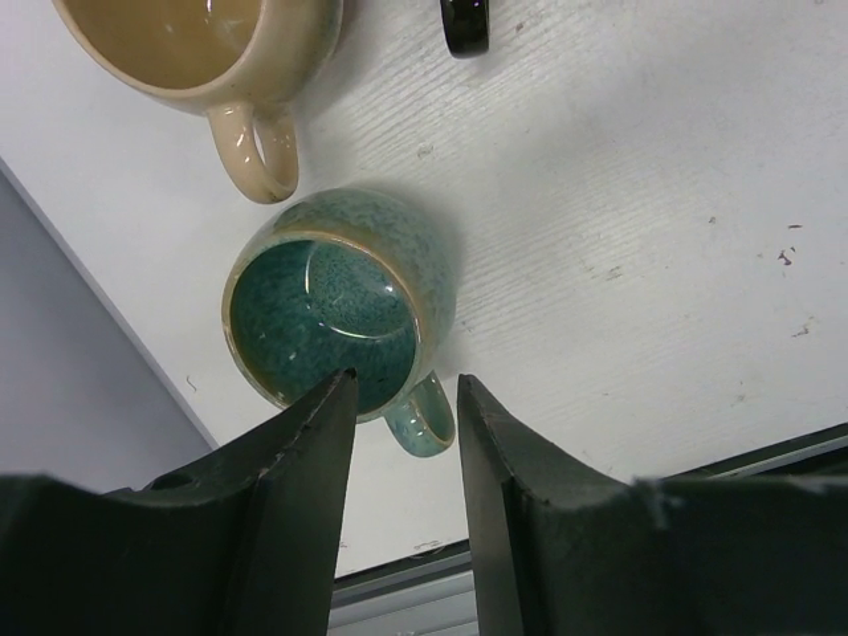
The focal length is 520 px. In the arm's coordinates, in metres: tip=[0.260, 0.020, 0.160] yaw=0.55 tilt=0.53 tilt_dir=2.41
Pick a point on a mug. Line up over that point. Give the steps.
Mug: at (342, 284)
Where the gripper would land: (446, 287)
Error right in the image ~ -0.065 m
Error up in the image ~ -0.018 m
Image right, in the arm's axes = (cos(yaw), sin(yaw)) = (cos(0.55), sin(0.55)) = (0.853, 0.523)
Image up, in the arm's axes = (-sin(yaw), cos(yaw)) = (-0.523, 0.853)
Move = error right * image right + error up * image up = -0.065 * (0.853, 0.523) + (-0.018) * (-0.523, 0.853) = (-0.046, -0.049) m
Goal = tip + move = (0.260, 0.020) + (-0.046, -0.049) = (0.214, -0.029) m
Distance to move = sqrt((-0.046)**2 + (-0.049)**2) = 0.067 m
Lined up before moving (within 0.02 m)? 0.067 >= 0.02, so no
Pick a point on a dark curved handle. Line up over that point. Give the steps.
Dark curved handle: at (469, 33)
Where the gripper would land: (446, 287)
Error right in the image ~ 0.008 m
Error up in the image ~ 0.099 m
Image right, in the arm's axes = (cos(yaw), sin(yaw)) = (cos(0.55), sin(0.55)) = (0.853, 0.523)
Image up, in the arm's axes = (-sin(yaw), cos(yaw)) = (-0.523, 0.853)
Move = error right * image right + error up * image up = 0.008 * (0.853, 0.523) + 0.099 * (-0.523, 0.853) = (-0.045, 0.089) m
Goal = tip + move = (0.260, 0.020) + (-0.045, 0.089) = (0.215, 0.109) m
Distance to move = sqrt((-0.045)**2 + 0.089**2) = 0.100 m
Lined up before moving (within 0.02 m)? 0.100 >= 0.02, so no
